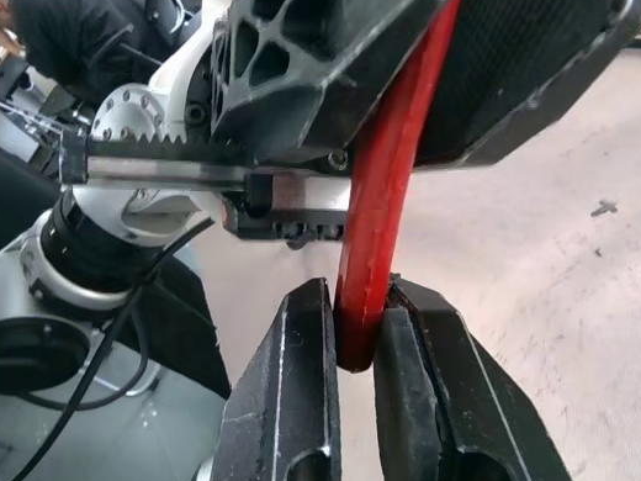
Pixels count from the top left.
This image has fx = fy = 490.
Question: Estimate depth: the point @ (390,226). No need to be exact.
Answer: It's roughly 72 mm from the lens.

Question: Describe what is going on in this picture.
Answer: Dark gripper fingers in the foreground hold the end of a long red object. Its other end runs up to another black gripper, which appears to be attached to a white and black robot arm on the left. Below them is a pale, marked surface, with a dark cable at the lower left.

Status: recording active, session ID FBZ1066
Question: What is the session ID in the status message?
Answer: FBZ1066

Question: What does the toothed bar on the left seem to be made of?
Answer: Metal

